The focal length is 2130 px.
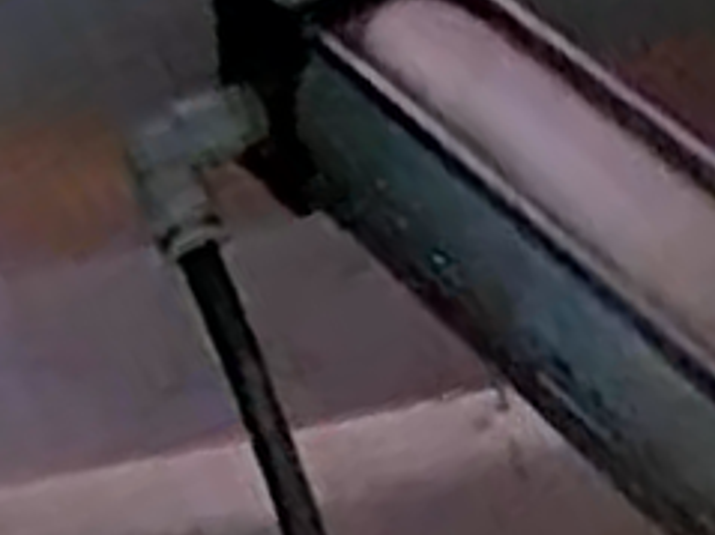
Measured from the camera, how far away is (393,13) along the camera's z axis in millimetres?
425

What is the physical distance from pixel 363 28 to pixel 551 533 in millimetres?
337

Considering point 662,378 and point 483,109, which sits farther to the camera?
point 483,109

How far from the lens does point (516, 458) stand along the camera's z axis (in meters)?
0.732

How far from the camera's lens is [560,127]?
401 mm

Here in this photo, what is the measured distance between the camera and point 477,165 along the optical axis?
0.391 meters

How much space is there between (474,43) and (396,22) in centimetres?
1.6

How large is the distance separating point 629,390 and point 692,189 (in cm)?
4.5

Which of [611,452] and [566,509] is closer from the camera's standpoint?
[611,452]

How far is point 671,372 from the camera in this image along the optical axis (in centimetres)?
34.9

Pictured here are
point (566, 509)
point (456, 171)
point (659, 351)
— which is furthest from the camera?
point (566, 509)

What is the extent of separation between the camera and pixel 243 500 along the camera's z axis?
72.1cm

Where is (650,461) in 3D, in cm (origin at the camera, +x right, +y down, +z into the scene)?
(5.0, 3.3, 36.2)

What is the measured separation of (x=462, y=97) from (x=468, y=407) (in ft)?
1.122

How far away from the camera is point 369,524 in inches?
28.44

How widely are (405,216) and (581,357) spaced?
5.3 centimetres

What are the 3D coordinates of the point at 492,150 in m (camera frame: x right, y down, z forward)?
(0.025, -0.022, 0.394)

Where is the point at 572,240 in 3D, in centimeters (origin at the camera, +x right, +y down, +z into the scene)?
(3.8, -0.5, 37.3)

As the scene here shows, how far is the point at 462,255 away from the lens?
0.392 m

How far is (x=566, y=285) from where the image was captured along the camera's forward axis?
36.8 centimetres

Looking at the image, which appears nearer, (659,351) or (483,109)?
(659,351)

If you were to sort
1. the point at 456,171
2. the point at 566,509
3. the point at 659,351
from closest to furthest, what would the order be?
the point at 659,351 → the point at 456,171 → the point at 566,509

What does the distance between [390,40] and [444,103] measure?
0.021m
